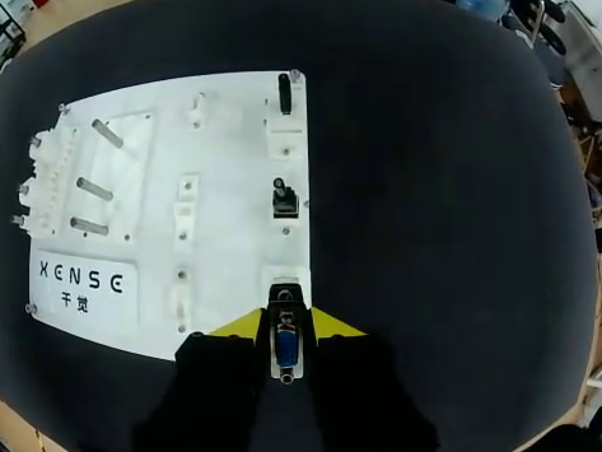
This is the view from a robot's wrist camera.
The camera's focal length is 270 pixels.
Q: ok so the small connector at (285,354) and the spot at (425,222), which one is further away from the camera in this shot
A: the spot at (425,222)
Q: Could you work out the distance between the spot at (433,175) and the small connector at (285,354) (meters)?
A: 0.20 m
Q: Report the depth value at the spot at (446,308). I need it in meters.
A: 0.20 m
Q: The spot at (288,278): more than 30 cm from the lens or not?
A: no
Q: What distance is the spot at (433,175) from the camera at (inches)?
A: 8 in
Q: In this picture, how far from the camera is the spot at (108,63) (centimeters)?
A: 23 cm
